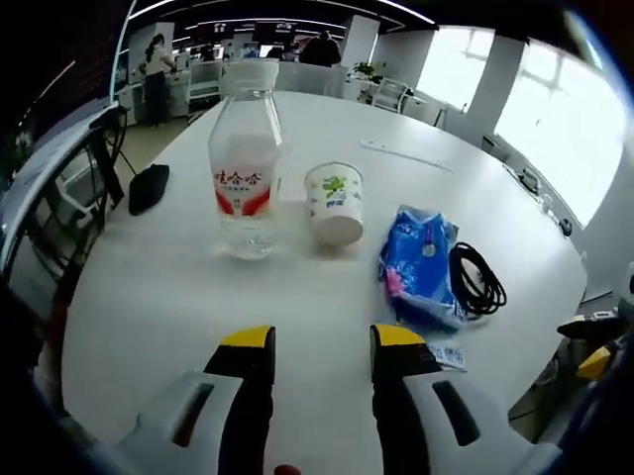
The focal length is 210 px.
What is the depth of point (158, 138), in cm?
182.2
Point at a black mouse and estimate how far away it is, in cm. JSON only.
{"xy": [149, 183], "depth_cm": 20.7}
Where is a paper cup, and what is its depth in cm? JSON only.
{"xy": [333, 183], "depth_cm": 21.4}
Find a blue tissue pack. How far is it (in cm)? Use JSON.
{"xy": [421, 237], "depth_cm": 23.3}
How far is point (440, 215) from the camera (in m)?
0.227
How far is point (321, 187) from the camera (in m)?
0.216
